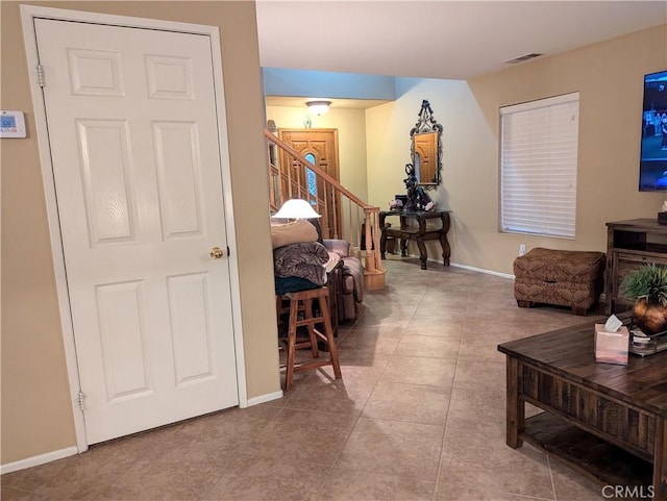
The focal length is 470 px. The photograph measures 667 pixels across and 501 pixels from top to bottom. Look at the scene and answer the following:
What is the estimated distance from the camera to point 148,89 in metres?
2.21

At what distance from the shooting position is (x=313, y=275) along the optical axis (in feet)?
9.36

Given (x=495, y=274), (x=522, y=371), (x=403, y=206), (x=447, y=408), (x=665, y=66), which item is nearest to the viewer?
(x=522, y=371)

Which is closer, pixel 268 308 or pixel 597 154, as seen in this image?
pixel 268 308

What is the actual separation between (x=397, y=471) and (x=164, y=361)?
1253 mm

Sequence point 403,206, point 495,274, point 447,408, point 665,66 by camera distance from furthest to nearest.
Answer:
point 403,206 > point 495,274 > point 665,66 > point 447,408

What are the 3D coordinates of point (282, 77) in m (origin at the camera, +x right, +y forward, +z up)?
(-0.69, 6.45, 2.36)

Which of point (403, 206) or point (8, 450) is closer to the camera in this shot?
point (8, 450)

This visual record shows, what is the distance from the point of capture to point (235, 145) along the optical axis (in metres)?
2.43

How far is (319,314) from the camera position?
12.0 feet

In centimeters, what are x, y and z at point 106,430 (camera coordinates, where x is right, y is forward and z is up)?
(-111, 231, -88)

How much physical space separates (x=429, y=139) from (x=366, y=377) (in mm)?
4335

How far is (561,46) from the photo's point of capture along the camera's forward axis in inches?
168

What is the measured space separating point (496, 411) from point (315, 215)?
2.29 metres

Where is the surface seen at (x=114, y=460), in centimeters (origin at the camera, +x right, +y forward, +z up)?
(-101, 217, -97)

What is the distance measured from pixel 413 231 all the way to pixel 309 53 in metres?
2.92

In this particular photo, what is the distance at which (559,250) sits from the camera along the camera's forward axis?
4566 millimetres

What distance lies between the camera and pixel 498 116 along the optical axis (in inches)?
211

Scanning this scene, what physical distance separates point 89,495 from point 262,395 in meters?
0.97

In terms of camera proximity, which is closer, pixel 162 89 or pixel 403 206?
pixel 162 89

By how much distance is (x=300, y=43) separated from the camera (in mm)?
3861

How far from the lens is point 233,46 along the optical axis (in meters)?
2.38

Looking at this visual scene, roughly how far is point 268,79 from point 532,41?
353 cm
